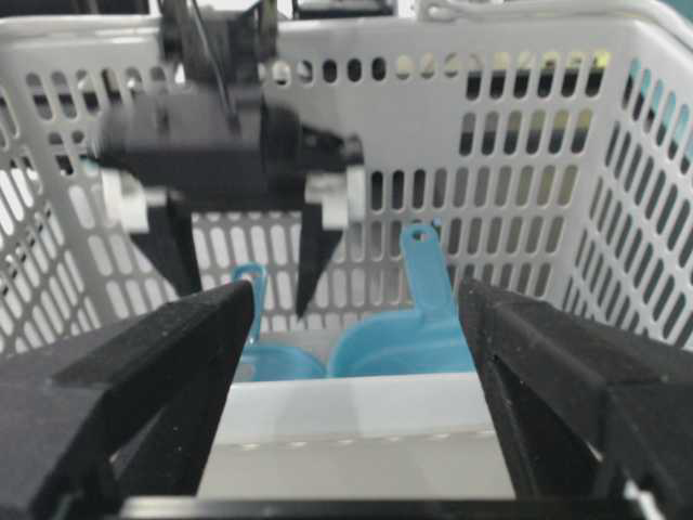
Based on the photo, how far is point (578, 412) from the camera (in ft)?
0.300

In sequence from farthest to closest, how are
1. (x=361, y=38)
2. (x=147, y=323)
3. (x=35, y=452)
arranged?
1. (x=361, y=38)
2. (x=147, y=323)
3. (x=35, y=452)

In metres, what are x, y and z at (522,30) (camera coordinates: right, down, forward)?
(0.105, -0.140, 0.412)

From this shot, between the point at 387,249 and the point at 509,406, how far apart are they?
0.368 m

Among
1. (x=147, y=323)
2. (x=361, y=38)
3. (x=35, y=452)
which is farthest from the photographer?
(x=361, y=38)

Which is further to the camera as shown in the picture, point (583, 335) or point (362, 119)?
point (362, 119)

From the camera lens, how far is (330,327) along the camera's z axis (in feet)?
1.637

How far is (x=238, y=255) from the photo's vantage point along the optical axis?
51.7cm

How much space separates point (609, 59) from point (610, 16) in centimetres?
2.5

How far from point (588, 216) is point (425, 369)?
0.169 meters

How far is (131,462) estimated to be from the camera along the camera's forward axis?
11.7cm

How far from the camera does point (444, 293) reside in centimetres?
40.6

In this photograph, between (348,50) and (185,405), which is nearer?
(185,405)

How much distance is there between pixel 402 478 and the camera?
268 mm

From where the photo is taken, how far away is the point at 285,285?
516 millimetres

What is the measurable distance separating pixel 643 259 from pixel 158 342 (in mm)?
376

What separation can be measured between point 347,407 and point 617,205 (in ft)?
0.957

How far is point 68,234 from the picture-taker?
479mm

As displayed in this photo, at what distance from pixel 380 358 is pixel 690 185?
7.54 inches

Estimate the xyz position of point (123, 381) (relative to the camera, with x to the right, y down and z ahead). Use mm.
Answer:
(-28, 14, 90)

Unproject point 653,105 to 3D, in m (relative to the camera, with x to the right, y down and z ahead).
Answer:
(0.180, -0.095, 0.407)

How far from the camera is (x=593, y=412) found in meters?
0.087

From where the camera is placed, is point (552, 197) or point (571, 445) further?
point (552, 197)
